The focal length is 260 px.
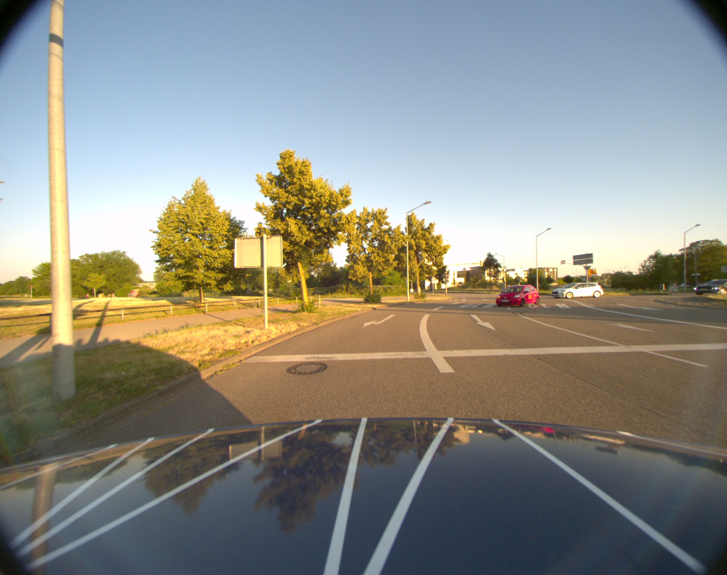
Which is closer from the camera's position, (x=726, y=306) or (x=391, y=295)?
(x=726, y=306)

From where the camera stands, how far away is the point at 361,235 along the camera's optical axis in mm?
24552

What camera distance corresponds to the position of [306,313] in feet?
48.4

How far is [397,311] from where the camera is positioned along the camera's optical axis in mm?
16762

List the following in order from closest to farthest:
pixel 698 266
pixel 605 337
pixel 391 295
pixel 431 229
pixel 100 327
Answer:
pixel 605 337 < pixel 100 327 < pixel 431 229 < pixel 391 295 < pixel 698 266

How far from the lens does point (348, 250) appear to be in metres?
21.6

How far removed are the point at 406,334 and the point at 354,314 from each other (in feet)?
24.2

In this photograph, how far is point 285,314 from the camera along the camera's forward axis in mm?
16077

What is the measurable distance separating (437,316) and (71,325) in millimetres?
16769

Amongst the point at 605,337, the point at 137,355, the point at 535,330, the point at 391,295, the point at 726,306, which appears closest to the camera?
the point at 137,355

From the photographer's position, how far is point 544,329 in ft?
27.6

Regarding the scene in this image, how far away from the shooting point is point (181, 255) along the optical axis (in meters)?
18.3

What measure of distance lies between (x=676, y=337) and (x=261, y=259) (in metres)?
12.4

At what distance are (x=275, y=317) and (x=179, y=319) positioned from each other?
16.0 ft

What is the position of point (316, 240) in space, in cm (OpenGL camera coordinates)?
(-307, 315, -1618)

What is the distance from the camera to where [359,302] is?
26.6m

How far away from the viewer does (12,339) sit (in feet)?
27.7

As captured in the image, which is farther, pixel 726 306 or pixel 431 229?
pixel 431 229

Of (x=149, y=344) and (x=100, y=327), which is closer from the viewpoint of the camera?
(x=149, y=344)

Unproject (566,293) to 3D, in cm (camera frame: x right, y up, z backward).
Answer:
(2051, -29, -2590)

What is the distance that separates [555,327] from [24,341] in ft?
58.0

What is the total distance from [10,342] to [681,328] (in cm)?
2130

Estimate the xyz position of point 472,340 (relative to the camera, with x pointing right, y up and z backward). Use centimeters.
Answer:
(302, -140, -718)
